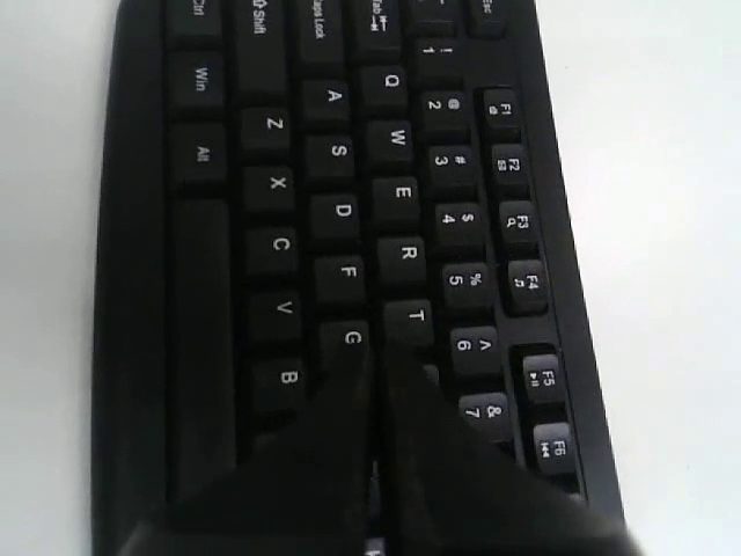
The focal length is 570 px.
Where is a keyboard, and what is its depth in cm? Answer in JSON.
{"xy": [332, 170], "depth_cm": 17.3}
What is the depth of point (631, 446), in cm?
18.9
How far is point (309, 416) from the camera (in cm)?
8.4
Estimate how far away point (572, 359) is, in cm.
17.2
